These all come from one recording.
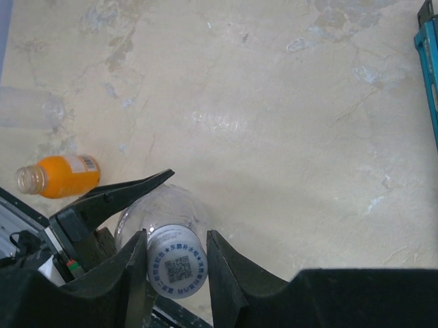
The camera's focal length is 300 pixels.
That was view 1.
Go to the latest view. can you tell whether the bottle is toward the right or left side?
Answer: Left.
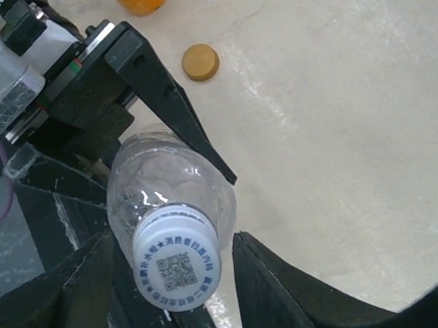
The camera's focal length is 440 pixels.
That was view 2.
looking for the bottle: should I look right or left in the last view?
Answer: Left.
